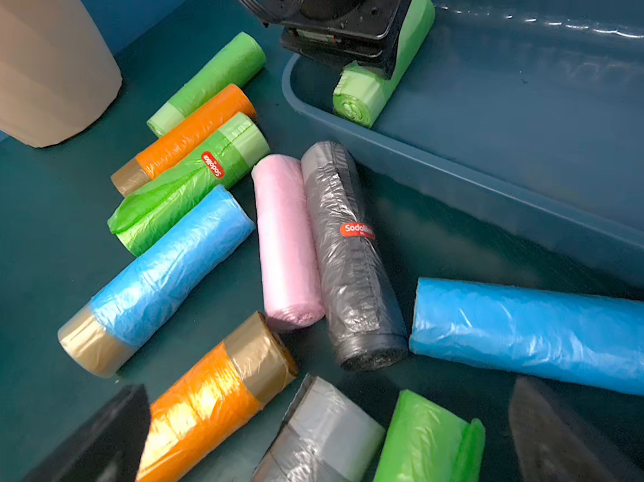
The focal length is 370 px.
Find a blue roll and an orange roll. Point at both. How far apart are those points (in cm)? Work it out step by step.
Blue roll: pixel (147, 291), depth ≈ 27.6 cm
Orange roll: pixel (173, 147), depth ≈ 36.2 cm
Offset across the image ≈ 11.4 cm
Depth offset = 36.2 − 27.6 = 8.6 cm
Distance = √(offset across the image² + depth offset²) = √(11.4² + 8.6²) = 14.3 cm
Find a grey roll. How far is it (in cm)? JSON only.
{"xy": [364, 316], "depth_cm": 21.6}
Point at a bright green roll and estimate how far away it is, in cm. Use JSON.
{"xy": [426, 481], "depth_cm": 17.2}
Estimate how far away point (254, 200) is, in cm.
34.9
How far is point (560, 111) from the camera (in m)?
0.309
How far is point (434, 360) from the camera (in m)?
0.235
